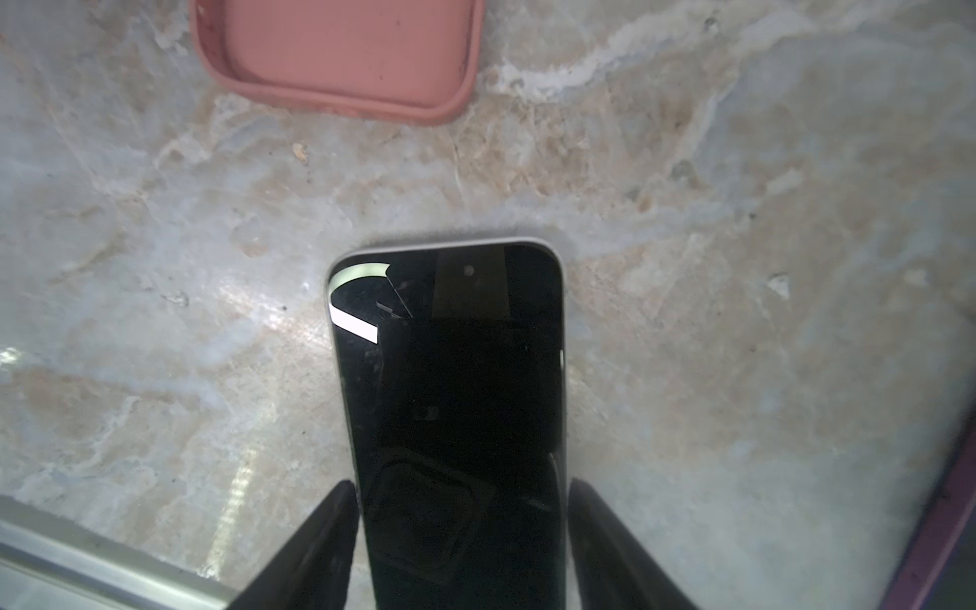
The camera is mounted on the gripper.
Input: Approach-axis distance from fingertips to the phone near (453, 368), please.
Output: 2.3 centimeters
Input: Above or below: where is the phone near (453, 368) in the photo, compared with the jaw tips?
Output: above
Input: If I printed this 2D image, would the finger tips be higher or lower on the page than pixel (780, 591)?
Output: higher
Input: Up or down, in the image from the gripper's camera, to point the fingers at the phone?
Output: up
